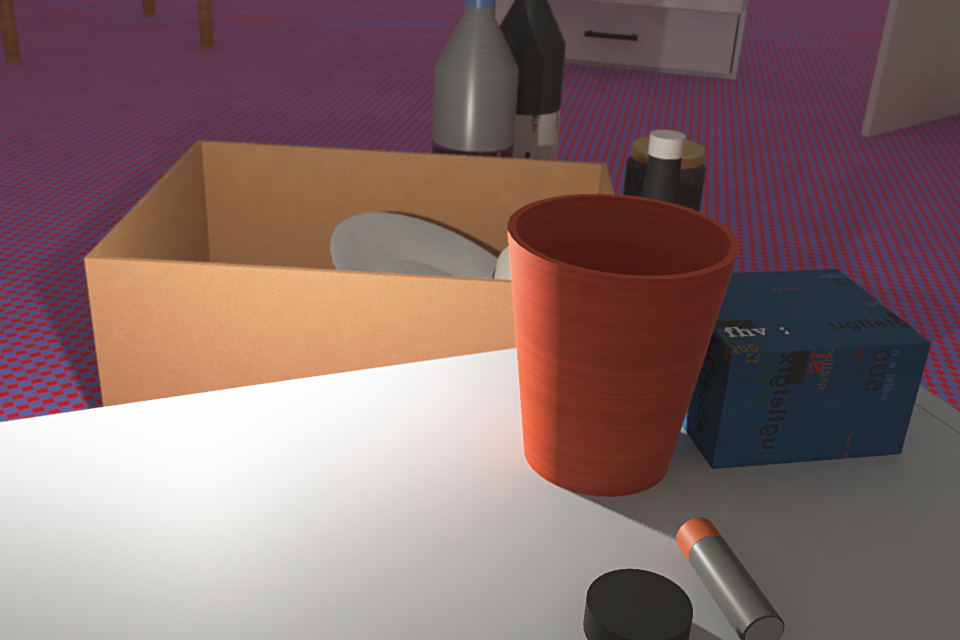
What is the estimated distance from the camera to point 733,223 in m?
1.371

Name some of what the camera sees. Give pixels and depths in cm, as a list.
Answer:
- cap (636, 607): 32.0 cm
- box (804, 373): 39.8 cm

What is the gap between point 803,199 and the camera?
4.836ft

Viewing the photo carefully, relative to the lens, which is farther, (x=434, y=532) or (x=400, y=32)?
(x=400, y=32)

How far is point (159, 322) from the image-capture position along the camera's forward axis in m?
0.766

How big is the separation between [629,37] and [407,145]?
71.9 centimetres

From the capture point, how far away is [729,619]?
1.065ft

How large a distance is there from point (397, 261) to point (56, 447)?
1.799 ft

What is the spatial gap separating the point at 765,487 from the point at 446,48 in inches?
29.90

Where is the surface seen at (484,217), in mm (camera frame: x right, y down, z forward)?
(4, -103, 1036)

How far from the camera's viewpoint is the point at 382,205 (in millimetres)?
1033

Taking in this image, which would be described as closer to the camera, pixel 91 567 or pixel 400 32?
pixel 91 567

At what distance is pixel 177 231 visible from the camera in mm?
947

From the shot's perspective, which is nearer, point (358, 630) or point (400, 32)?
point (358, 630)

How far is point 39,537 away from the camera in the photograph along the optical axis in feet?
1.158

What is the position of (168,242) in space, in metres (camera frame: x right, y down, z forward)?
(-0.278, -0.069, 0.923)

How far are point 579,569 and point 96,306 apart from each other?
0.526 meters

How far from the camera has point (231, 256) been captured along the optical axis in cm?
106.2
